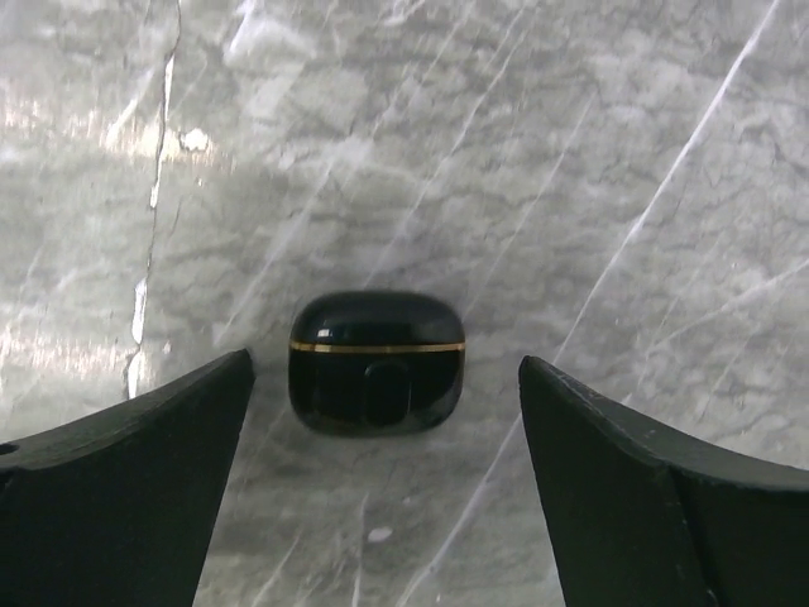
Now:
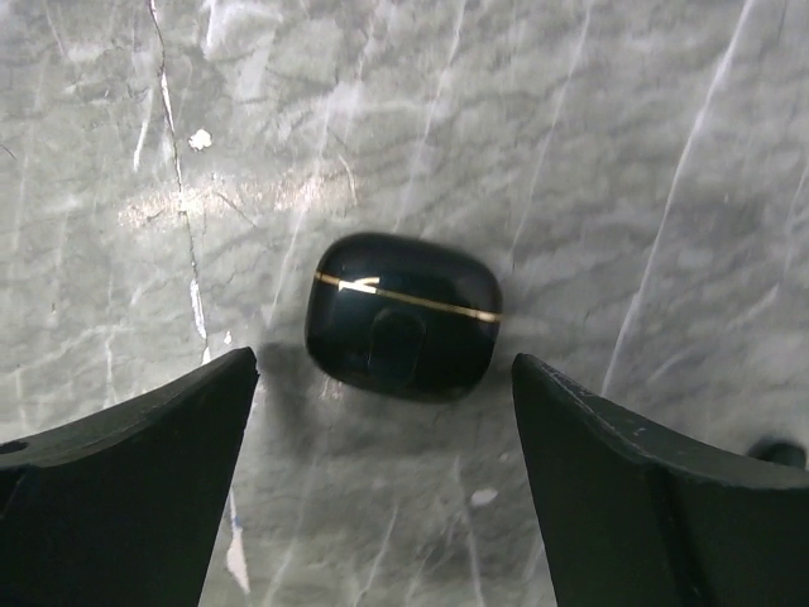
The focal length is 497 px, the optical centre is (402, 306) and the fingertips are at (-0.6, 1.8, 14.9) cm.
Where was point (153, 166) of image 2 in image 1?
[131, 148]
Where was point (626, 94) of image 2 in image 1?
[573, 223]
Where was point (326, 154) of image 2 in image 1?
[321, 195]
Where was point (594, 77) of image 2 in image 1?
[555, 203]
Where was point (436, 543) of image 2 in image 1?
[326, 574]
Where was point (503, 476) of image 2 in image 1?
[402, 517]
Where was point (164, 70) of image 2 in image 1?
[174, 56]
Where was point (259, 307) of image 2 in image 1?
[211, 324]
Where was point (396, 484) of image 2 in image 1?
[303, 516]
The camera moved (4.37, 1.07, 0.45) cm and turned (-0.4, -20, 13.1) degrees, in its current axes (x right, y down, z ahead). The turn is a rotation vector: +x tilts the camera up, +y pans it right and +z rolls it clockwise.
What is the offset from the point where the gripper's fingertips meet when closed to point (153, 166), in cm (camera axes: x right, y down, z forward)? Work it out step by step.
In image 1: (131, 148)
Lens distortion: small
With the camera's turn undone = (131, 148) rotated by (0.4, 20, -13.1) degrees = (301, 203)
Parallax in x = 301 − 153 = 148 px
Pixels from centre = 301 − 402 = -101 px
Depth = (focal length × move right − pixels from centre × move ahead) / parallax = (497 × 4.37 − (-101) × 0.45) / 148 = (2171.89 − (-45.45)) / 148 = 2217.34 / 148 = 15.0 cm
Right of the camera = (x − centre x) × depth / focal length = (153 − 402) × 15.0 / 497 = -7.5 cm
Down from the camera = (y − centre y) × depth / focal length = (166 − 306) × 15.0 / 497 = -4.2 cm
From the fingertips = (right, down, depth) − fingertips = (-7.5, -4.2, 15.0) − (-0.6, 1.8, 14.9) = (-6.9, -6.0, 0.1) cm
If I closed now, would that point be between the fingertips? no
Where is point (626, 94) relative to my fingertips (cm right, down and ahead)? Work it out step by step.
In image 1: (573, 223)
Lens distortion: small
With the camera's turn undone = (573, 223) rotated by (0.4, 20, -13.1) degrees = (771, 135)
Parallax in x = 771 − 626 = 145 px
Pixels from centre = 771 − 402 = 369 px
Depth = (focal length × move right − pixels from centre × move ahead) / parallax = (497 × 4.37 − 369 × 0.45) / 145 = (2171.89 − 166.05) / 145 = 2005.84 / 145 = 13.8 cm
Right of the camera = (x − centre x) × depth / focal length = (626 − 402) × 13.8 / 497 = 6.2 cm
Down from the camera = (y − centre y) × depth / focal length = (94 − 306) × 13.8 / 497 = -5.9 cm
From the fingertips = (right, down, depth) − fingertips = (6.2, -5.9, 13.8) − (-0.6, 1.8, 14.9) = (6.8, -7.7, -1.1) cm
If I closed now, would that point be between the fingertips? no
